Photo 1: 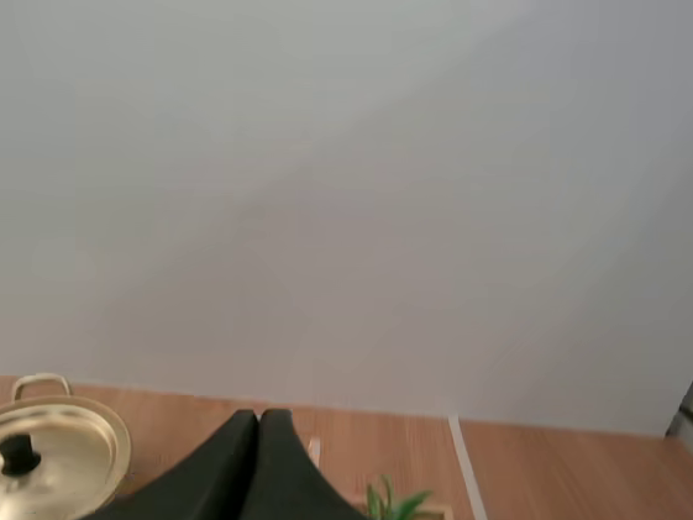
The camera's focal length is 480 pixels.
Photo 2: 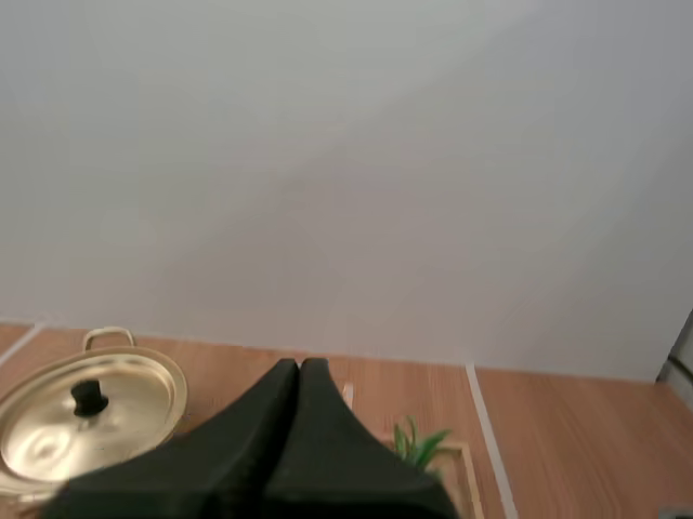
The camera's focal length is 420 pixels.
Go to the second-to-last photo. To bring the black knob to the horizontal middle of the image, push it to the right.
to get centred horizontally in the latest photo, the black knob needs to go right.
